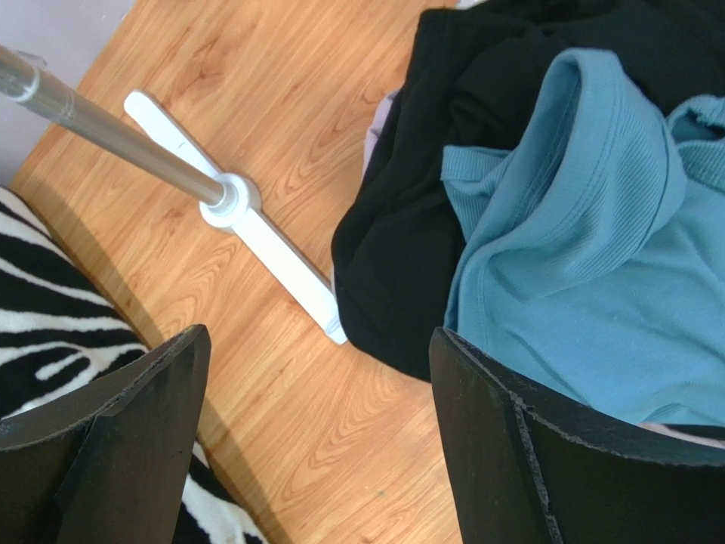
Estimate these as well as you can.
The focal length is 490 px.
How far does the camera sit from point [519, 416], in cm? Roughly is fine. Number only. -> 8
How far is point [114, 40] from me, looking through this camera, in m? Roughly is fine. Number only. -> 0.58
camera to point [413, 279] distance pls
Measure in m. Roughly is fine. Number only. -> 0.31
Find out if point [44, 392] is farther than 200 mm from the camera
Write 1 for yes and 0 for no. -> 1
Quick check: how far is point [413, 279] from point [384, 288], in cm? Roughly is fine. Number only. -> 2
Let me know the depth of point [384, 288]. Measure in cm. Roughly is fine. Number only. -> 31
